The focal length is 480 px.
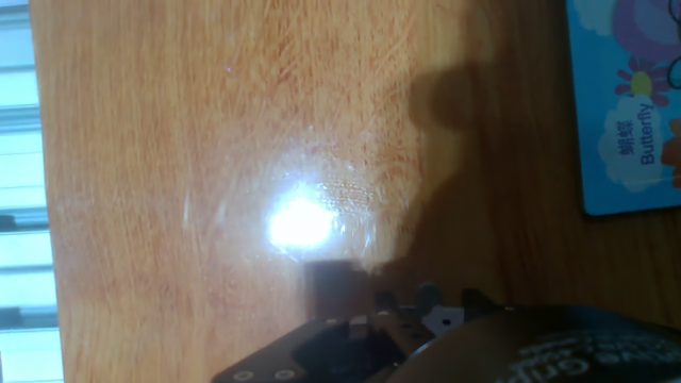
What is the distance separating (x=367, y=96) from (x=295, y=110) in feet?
0.105

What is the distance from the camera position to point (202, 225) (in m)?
0.213

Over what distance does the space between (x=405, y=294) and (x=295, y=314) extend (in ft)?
0.165

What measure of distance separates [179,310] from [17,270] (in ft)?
0.251

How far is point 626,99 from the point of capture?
0.663ft

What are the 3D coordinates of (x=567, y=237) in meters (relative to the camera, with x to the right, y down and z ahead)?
(0.096, 0.019, 0.210)

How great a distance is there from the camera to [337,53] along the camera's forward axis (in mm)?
207

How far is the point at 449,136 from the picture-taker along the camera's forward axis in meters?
0.208

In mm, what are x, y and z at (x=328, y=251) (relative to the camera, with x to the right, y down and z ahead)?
(-8, 26, 213)

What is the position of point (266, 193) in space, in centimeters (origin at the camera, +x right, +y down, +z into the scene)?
(-3.6, 0.0, 21.2)

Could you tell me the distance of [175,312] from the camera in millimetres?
216

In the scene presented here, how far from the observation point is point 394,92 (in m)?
0.208

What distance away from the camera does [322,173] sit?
21.1cm

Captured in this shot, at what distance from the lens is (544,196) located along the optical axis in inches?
8.22

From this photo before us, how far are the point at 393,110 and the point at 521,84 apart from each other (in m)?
0.056

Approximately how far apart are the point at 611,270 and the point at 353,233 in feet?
0.371

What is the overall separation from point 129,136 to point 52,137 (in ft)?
0.111

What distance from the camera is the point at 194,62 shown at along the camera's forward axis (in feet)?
0.685
